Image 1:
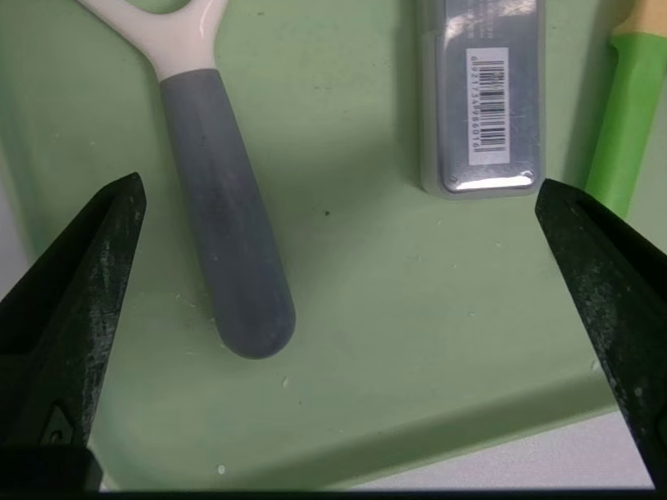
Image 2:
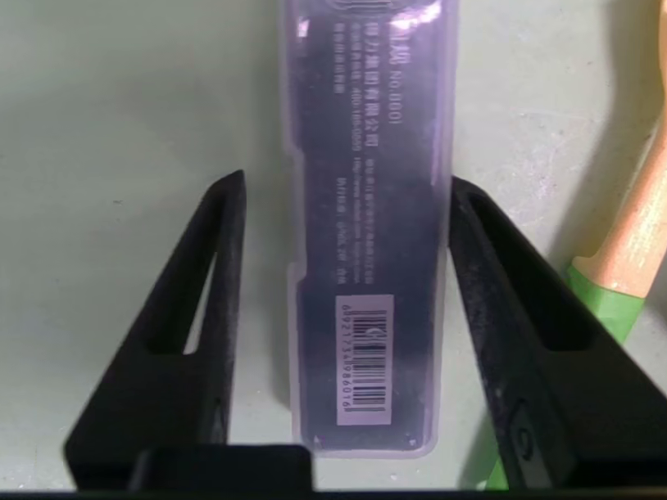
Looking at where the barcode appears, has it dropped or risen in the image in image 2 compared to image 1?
Dropped
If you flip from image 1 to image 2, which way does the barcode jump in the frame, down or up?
Down
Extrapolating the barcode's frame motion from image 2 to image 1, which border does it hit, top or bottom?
Top
